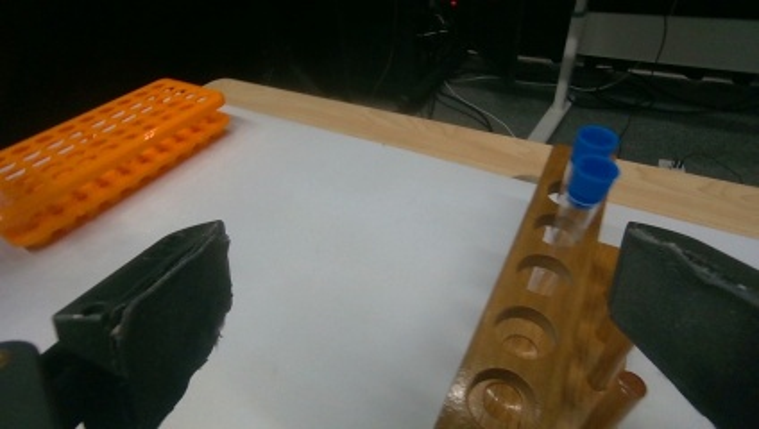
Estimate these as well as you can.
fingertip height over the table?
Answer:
14.2 centimeters
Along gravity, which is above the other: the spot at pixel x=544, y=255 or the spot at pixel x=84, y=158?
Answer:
the spot at pixel x=544, y=255
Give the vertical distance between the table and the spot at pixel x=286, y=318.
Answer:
0.0 centimeters
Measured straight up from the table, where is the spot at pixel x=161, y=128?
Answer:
4.6 centimeters
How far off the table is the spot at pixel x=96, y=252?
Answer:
0.0 centimeters
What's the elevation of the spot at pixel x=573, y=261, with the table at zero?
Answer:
8.5 centimeters
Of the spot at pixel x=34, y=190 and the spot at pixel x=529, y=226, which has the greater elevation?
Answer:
the spot at pixel x=529, y=226
